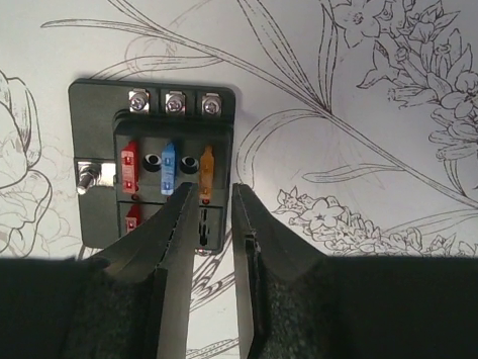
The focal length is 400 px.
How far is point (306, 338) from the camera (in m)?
0.048
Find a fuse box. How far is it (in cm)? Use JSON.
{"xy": [147, 137], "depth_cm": 16.2}
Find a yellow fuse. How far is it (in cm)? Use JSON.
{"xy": [207, 162], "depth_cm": 16.0}
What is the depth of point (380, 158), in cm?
18.3
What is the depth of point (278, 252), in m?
0.082
